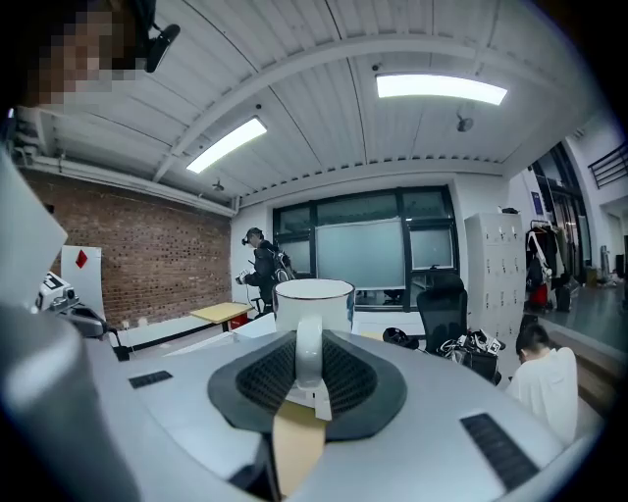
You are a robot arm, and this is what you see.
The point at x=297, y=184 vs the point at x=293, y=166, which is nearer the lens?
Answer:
the point at x=293, y=166
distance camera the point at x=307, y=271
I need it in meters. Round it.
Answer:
about 3.0 m
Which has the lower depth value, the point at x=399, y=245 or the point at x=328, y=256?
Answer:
the point at x=399, y=245
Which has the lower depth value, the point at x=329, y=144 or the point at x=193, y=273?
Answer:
the point at x=329, y=144
